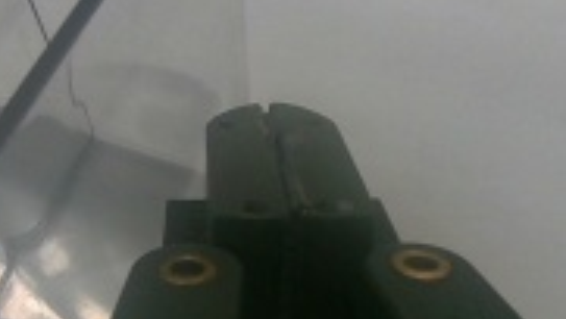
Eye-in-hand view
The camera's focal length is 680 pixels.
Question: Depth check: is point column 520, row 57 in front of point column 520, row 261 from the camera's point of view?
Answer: no

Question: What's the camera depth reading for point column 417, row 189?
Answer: 15.0 cm or so.

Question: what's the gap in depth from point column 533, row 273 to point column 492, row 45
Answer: It's 3.3 cm farther away.

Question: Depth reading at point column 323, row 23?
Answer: About 17.6 cm from the camera.

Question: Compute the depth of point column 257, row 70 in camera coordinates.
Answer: Estimated at 16.8 cm.

